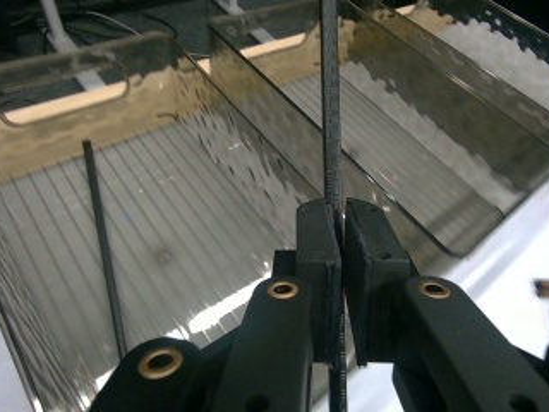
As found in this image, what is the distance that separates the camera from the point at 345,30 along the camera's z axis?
15.17 inches

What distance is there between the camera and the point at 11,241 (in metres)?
0.25

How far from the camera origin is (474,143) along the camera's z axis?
315 mm

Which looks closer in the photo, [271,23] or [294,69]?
[271,23]

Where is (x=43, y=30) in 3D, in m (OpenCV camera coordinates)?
(-0.849, -0.651, 1.435)

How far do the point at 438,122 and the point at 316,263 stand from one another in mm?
311

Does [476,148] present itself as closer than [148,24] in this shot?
Yes

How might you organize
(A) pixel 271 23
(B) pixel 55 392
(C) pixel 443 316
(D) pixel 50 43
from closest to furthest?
(C) pixel 443 316
(B) pixel 55 392
(A) pixel 271 23
(D) pixel 50 43

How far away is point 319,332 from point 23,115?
0.28m

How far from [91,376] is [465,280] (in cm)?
25.7

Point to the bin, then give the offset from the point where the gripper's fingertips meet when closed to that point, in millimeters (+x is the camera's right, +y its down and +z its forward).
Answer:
[42, 110], offset (-181, -75, 161)

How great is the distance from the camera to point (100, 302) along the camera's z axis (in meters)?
0.23

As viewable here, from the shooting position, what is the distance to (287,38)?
365 mm

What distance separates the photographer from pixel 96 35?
152.4 cm

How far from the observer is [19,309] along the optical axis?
0.603ft

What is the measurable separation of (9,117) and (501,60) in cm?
50.3

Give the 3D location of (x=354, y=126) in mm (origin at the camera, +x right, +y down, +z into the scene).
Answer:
(79, -79, 362)

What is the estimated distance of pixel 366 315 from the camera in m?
0.08
